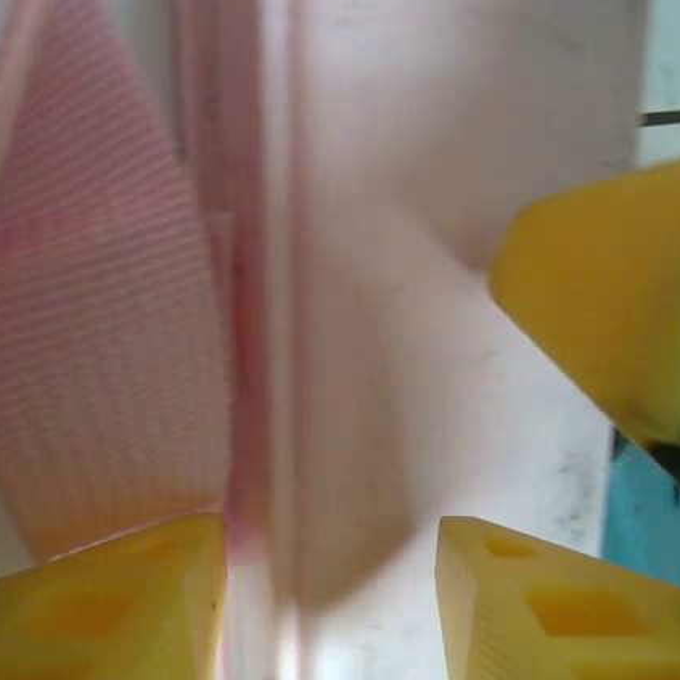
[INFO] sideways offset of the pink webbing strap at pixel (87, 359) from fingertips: left: 30mm
